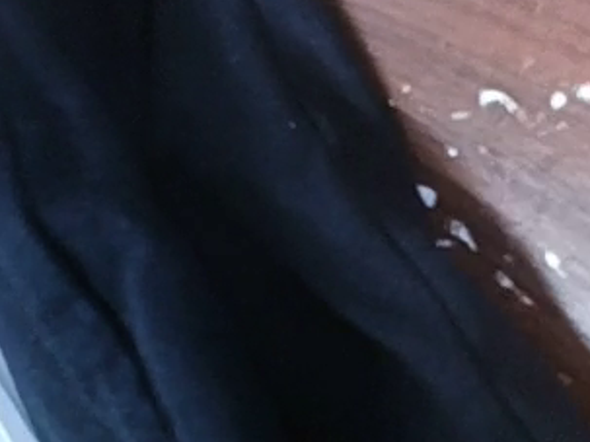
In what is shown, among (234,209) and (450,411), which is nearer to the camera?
(450,411)

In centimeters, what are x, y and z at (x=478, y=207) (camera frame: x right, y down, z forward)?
(2.6, -0.2, 9.3)

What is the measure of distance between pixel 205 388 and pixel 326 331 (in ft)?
0.066

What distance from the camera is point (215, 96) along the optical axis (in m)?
0.114

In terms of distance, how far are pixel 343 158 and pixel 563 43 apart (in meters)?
0.037

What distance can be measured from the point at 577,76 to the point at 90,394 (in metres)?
0.088

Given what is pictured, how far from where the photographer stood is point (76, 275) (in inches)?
4.07

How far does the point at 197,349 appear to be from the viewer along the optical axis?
0.316 feet

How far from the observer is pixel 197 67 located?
0.117 meters

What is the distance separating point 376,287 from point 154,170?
0.044 meters

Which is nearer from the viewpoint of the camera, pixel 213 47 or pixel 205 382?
pixel 205 382

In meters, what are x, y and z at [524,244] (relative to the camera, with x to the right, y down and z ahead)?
(0.032, 0.003, 0.088)

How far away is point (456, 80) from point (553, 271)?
0.102ft

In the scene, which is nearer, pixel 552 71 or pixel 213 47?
pixel 552 71

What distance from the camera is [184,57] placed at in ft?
0.391

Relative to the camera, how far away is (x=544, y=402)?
82 mm

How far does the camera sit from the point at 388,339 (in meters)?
0.094

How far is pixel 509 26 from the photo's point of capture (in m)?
0.089

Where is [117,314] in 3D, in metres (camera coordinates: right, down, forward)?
(-0.028, 0.015, 0.103)

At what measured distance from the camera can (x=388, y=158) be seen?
0.331 feet
